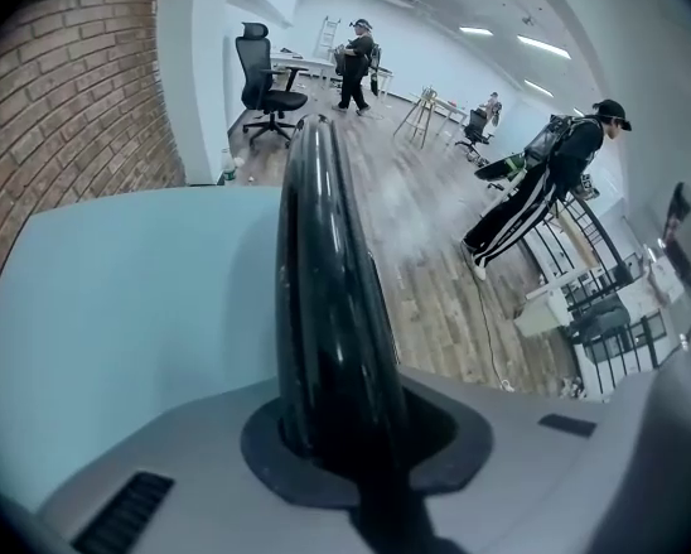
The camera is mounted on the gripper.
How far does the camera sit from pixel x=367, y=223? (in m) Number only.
1.400
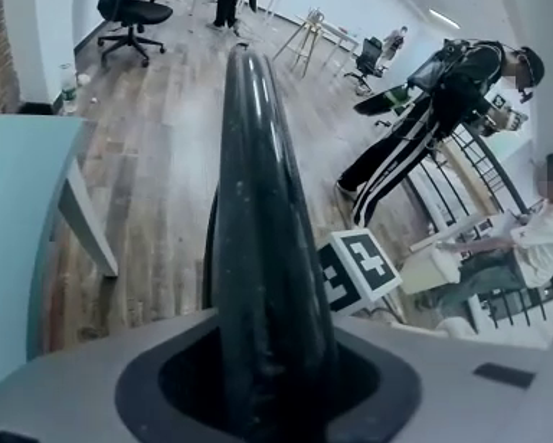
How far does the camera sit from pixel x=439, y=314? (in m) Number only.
1.619
